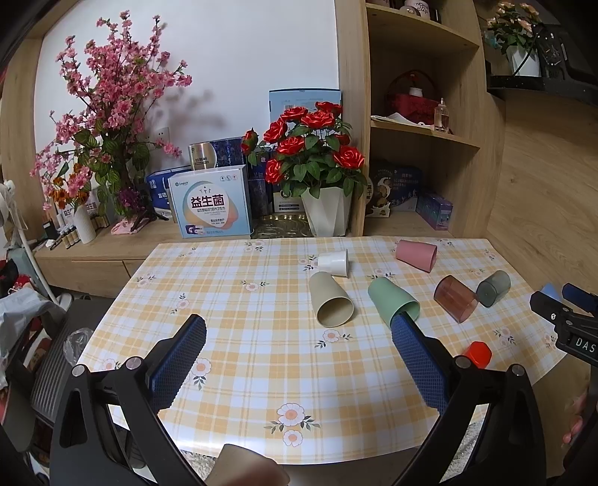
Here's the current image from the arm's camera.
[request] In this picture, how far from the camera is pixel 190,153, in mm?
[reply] Roughly 742 millimeters from the viewpoint.
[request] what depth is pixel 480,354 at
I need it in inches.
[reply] Somewhere near 9.7 inches.
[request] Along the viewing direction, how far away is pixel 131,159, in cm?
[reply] That's 87.3 centimeters.
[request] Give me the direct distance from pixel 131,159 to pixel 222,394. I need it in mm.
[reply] That's roughly 1141 millimeters.
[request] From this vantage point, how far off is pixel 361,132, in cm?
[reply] I'd say 55.2 centimeters.
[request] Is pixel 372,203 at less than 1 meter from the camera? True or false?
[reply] true
